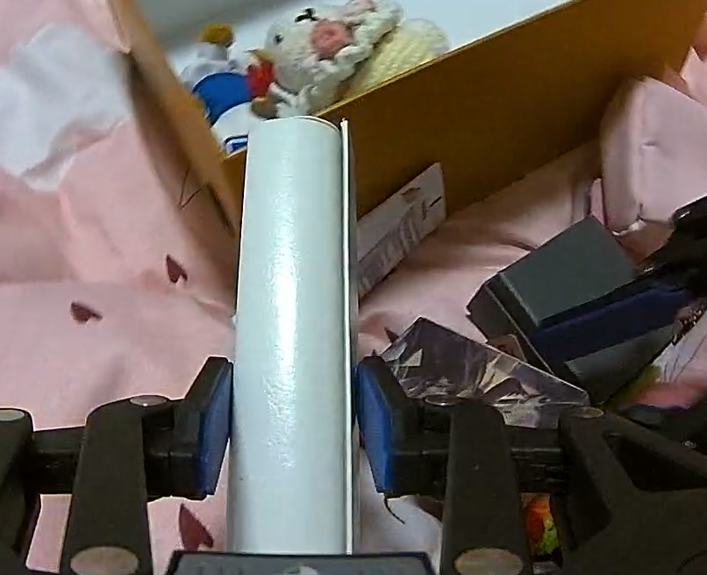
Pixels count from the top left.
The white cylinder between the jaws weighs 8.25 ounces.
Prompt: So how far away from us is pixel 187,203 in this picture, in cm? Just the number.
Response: 32.2

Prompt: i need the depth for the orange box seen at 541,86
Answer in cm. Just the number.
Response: 27.9

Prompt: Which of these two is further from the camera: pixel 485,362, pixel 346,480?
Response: pixel 485,362

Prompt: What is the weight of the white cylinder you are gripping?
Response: 8.25 ounces

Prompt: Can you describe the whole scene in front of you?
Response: Your gripper's blue-padded jaws are closed around a white, shiny cylinder in an upright position in the view. Below and behind it is pink fabric with dark red hearts, with a dark grey box and a clear plastic item on the right. At the top is an open tan-brown box with a white interior and crocheted toys in it.

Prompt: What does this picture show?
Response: A gripper with blue pads holds a white cylindrical object above pink bedding, with an open box of crocheted toys and other items behind it.

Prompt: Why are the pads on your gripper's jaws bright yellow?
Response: They aren't yellow; the pads are blue.

